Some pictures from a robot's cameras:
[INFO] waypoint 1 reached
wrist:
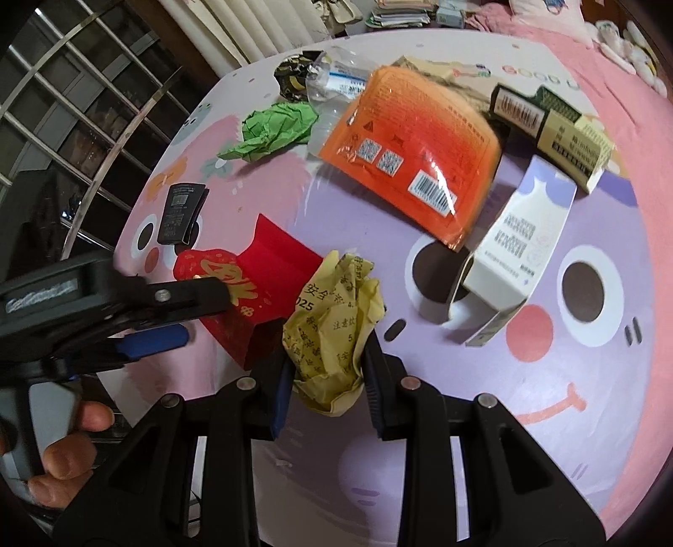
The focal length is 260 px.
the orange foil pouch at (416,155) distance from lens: 14.7 centimeters
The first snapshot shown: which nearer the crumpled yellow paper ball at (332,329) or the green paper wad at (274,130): the crumpled yellow paper ball
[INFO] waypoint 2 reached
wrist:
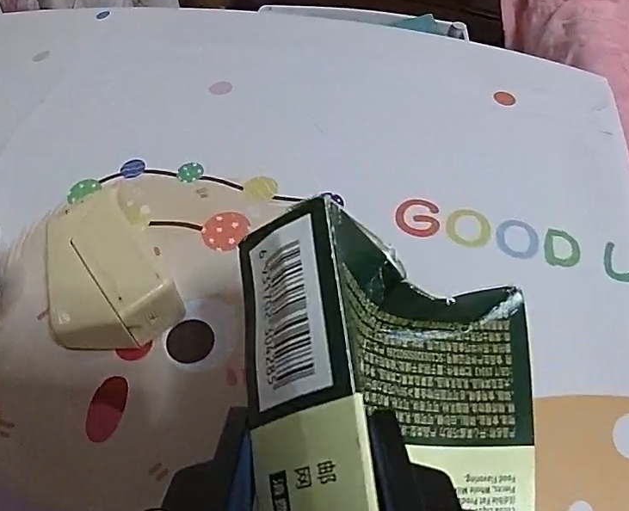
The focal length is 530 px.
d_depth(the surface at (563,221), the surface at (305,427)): 12.3 centimeters
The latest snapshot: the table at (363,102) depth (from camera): 26.8 centimeters
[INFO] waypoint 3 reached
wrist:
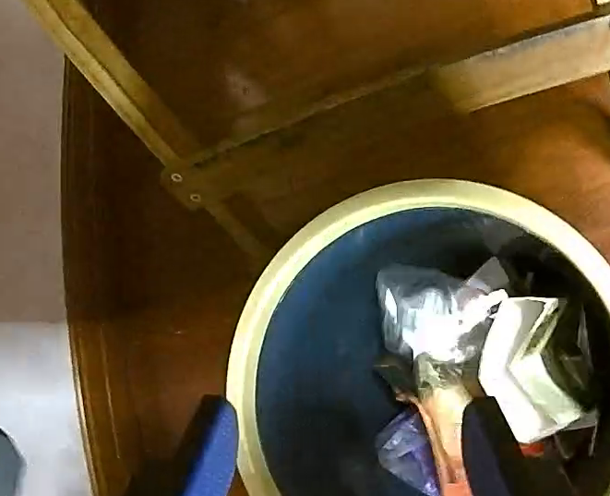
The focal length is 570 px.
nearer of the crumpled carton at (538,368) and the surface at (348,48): the crumpled carton at (538,368)
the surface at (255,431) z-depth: 33.1 centimeters
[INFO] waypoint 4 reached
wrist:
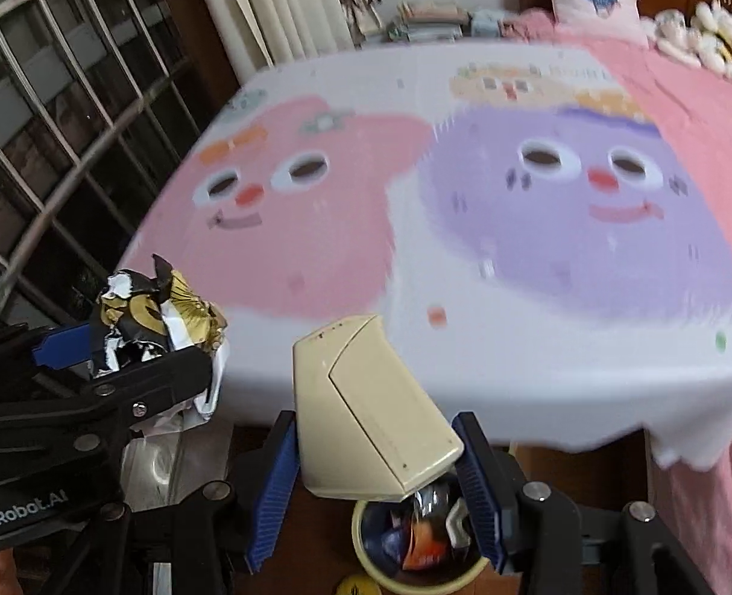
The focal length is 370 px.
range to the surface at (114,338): 12.5 centimeters
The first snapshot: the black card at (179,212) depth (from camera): 24.6 centimeters
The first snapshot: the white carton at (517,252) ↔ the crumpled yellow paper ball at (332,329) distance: 9.3 centimeters
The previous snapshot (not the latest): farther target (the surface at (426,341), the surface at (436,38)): the surface at (436,38)
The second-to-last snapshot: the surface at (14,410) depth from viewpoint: 55.8 centimeters
